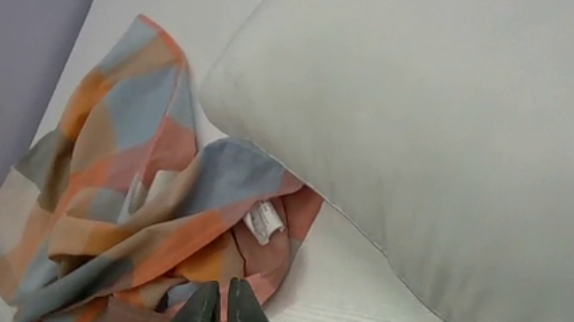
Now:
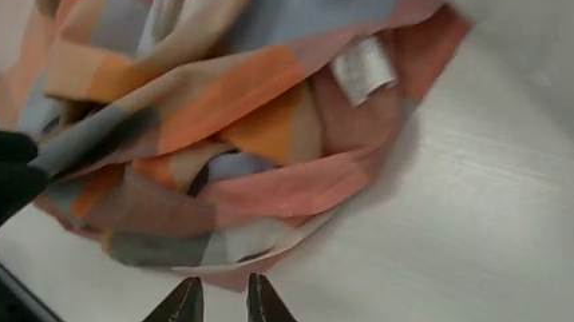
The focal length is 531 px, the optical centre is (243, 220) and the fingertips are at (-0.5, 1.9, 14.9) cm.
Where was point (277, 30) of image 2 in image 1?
[209, 202]
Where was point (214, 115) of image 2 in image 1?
[170, 256]
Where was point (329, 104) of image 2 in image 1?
[246, 247]
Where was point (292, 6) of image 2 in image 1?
[218, 188]
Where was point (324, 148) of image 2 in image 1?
[245, 273]
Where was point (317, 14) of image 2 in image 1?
[234, 191]
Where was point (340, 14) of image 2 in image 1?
[248, 190]
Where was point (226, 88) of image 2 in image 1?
[178, 238]
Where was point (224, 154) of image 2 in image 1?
[177, 285]
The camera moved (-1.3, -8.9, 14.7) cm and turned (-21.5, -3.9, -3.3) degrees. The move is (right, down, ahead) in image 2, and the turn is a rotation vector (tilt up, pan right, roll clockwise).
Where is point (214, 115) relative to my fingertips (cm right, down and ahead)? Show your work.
Same point in image 1: (170, 256)
Lens distortion: small
Corrected for the turn = (170, 256) rotated by (21.5, 3.9, 3.3) degrees = (208, 48)
Parallax in y = 48 − 115 = -67 px
Pixels from centre = 48 − 220 = -172 px
Depth = (focal length × move down − pixels from centre × move ahead) / parallax = (531 × (-8.9) − (-172) × 14.7) / (-67) = (-4725.9 − (-2528.4)) / (-67) = -2197.5 / (-67) = 32.8 cm
Right of the camera = (x − centre x) × depth / focal length = (214 − 243) × 32.8 / 531 = -1.8 cm
Down from the camera = (y − centre y) × depth / focal length = (115 − 220) × 32.8 / 531 = -6.5 cm
From the fingertips = (right, down, depth) − fingertips = (-1.8, -6.5, 32.8) − (-0.5, 1.9, 14.9) = (-1.3, -8.4, 17.9) cm
Would closing now pinch that exact spot? no
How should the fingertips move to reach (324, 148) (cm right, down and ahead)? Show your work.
Same point in image 1: (245, 273)
Lens distortion: small
Corrected for the turn = (245, 273) rotated by (21.5, 3.9, 3.3) degrees = (285, 71)
Parallax in y = 71 − 148 = -77 px
Pixels from centre = 71 − 220 = -149 px
Depth = (focal length × move down − pixels from centre × move ahead) / parallax = (531 × (-8.9) − (-149) × 14.7) / (-77) = (-4725.9 − (-2190.3)) / (-77) = -2535.6 / (-77) = 32.9 cm
Right of the camera = (x − centre x) × depth / focal length = (324 − 243) × 32.9 / 531 = 5.0 cm
Down from the camera = (y − centre y) × depth / focal length = (148 − 220) × 32.9 / 531 = -4.5 cm
From the fingertips = (right, down, depth) − fingertips = (5.0, -4.5, 32.9) − (-0.5, 1.9, 14.9) = (5.5, -6.4, 18.0) cm
Would closing now pinch that exact spot? no
